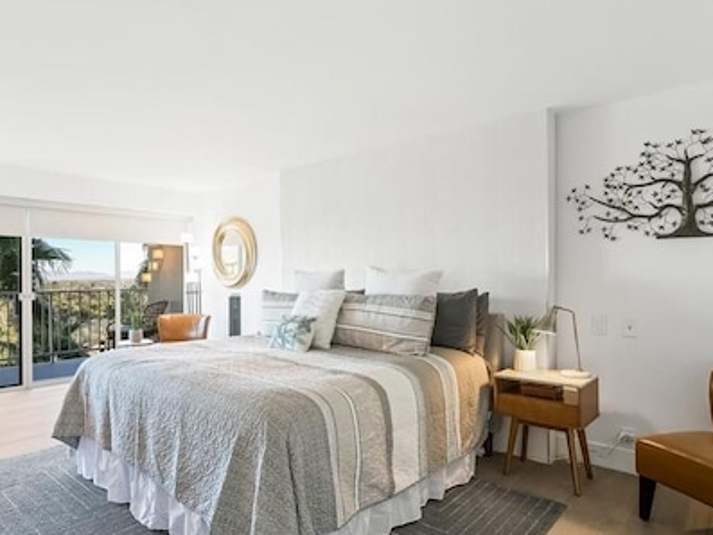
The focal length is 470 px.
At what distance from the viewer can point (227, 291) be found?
563 centimetres

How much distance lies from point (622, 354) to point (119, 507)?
3072 mm

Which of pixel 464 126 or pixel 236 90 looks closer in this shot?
pixel 236 90

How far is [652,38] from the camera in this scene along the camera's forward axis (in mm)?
2375

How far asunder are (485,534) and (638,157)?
2374 millimetres

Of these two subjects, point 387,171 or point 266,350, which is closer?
point 266,350

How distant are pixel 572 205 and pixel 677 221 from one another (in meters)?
0.57

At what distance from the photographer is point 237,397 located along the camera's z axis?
188cm

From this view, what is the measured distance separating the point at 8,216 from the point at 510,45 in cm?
479

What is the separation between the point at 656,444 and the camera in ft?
7.80

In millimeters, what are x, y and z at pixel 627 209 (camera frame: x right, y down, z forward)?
(1655, -357, 3122)

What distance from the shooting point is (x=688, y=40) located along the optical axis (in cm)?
241

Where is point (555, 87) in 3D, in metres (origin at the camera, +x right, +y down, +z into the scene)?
(1.13, -1.04, 2.89)

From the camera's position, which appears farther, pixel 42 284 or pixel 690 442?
pixel 42 284

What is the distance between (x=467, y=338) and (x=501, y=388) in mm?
359

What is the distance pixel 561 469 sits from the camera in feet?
10.2

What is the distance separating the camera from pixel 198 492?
1.82m

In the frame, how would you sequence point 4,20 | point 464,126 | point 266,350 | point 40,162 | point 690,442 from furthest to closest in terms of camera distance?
point 40,162 > point 464,126 > point 266,350 > point 690,442 > point 4,20

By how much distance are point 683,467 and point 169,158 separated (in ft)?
14.0

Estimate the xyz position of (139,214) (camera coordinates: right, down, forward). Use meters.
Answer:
(-2.67, -0.64, 5.52)

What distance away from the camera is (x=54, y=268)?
16.6 feet

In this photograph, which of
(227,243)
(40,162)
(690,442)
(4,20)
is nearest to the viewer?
(4,20)

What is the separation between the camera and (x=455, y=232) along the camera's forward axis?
3.62 meters
